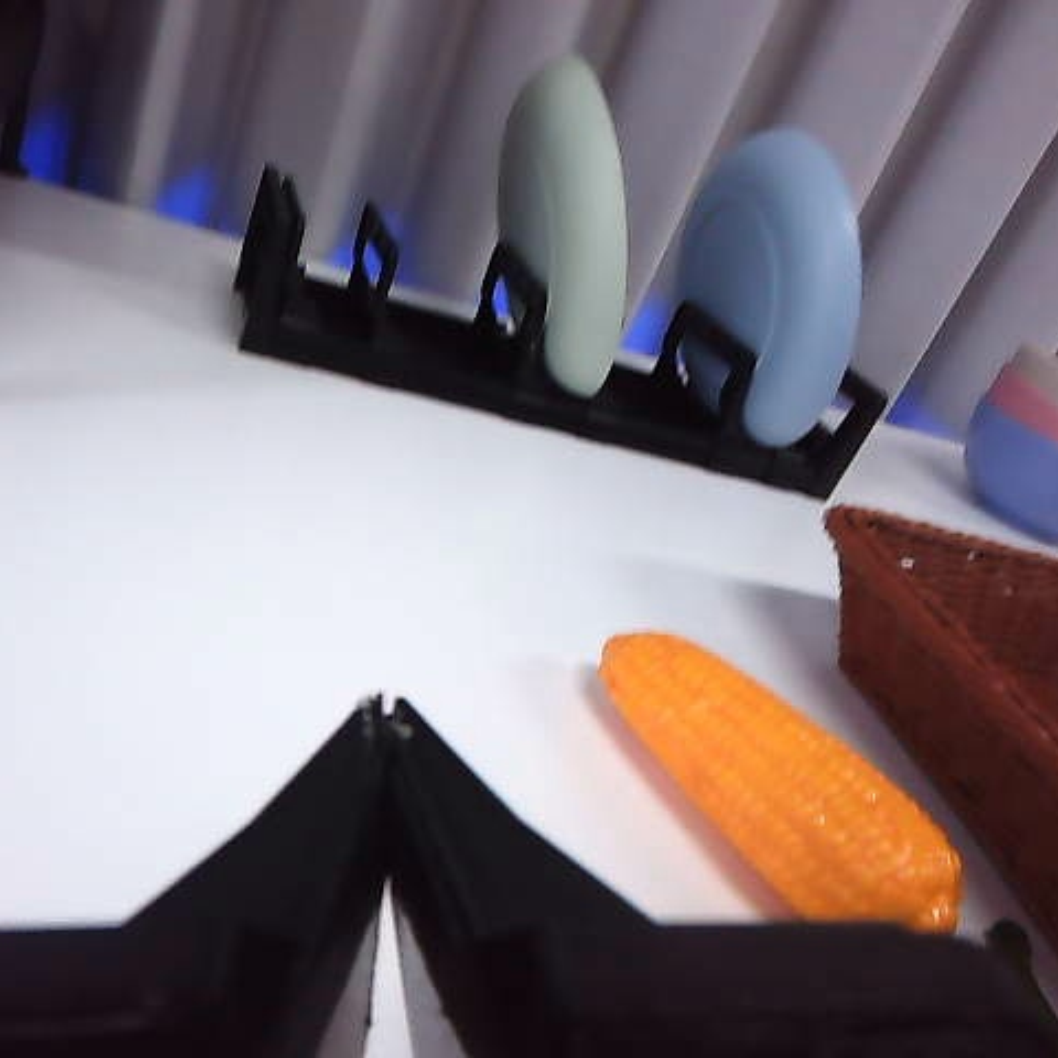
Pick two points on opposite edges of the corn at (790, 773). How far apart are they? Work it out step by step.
Physical span ~ 4.7 cm
Edge pixels: (725, 843), (829, 732)
Apparent span = sqrt((829 - 725)**2 + (843 - 732)**2) = 152 px
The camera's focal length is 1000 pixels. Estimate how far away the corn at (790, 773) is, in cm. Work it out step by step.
Depth = focal length * physical span / apparent span = 1000 * 4.7 / 152 = 30.9 cm
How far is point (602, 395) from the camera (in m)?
0.640
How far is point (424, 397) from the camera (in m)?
0.587
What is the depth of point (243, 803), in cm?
27.7
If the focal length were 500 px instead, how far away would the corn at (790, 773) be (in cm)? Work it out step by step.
Depth = focal length * physical span / apparent span = 500 * 4.7 / 152 = 15.5 cm
